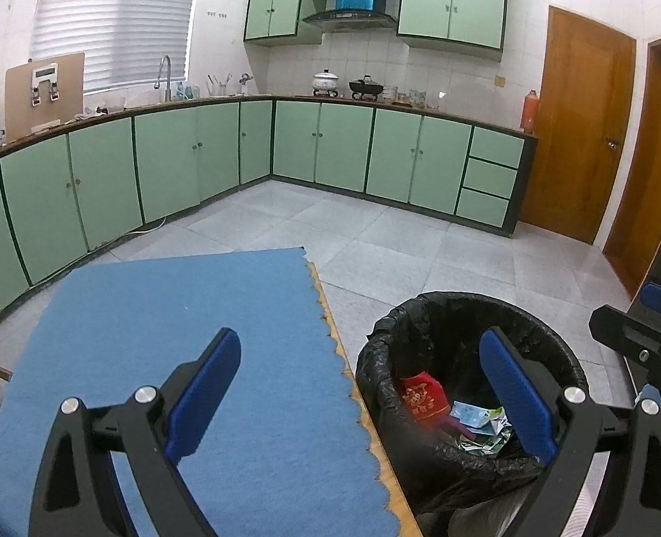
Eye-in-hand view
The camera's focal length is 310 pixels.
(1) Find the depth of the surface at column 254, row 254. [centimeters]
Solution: 61.4 cm
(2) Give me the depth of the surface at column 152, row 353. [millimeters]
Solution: 373 mm
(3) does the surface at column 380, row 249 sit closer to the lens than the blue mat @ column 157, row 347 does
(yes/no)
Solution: no
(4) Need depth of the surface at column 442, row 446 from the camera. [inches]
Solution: 10.4 in
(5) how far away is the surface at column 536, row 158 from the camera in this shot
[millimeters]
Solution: 2070 mm
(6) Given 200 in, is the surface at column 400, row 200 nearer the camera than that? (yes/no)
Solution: yes
